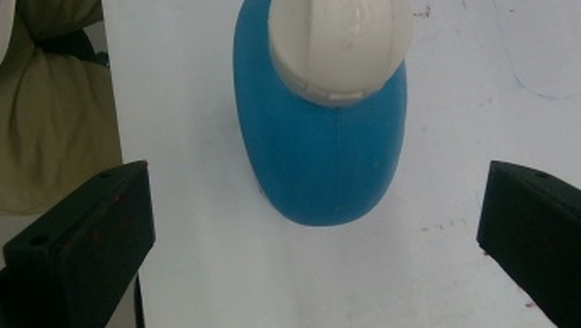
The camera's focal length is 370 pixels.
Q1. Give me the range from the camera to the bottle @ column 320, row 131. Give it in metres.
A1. Around 0.094 metres.

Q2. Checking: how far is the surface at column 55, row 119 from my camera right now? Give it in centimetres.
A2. Around 34.5 centimetres.

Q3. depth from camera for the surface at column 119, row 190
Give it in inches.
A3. Around 3.1 inches.

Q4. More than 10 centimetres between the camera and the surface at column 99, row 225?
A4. No.

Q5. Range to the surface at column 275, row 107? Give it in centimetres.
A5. Around 9.4 centimetres.

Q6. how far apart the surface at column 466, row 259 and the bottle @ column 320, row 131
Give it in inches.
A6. Around 9.0 inches.

